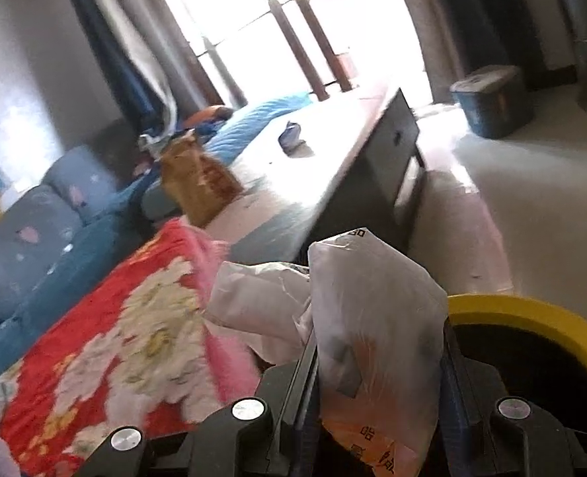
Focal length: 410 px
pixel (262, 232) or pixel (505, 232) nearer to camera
pixel (262, 232)
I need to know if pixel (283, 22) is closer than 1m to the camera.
No
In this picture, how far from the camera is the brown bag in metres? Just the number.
1.14
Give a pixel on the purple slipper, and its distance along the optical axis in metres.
Purple slipper not found
